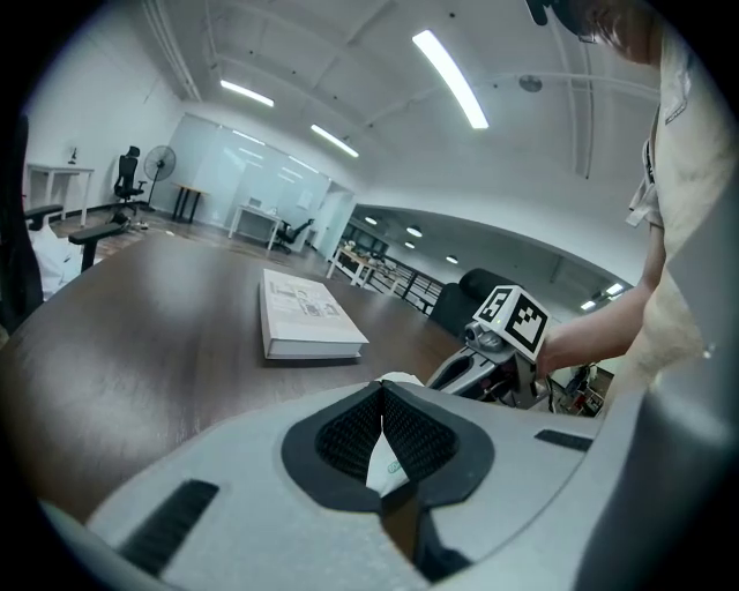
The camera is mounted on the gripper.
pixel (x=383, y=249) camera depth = 5.18 metres
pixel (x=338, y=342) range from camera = 0.27 metres
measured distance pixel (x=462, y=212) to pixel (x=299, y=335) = 3.23 metres
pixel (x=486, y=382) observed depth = 0.18 metres
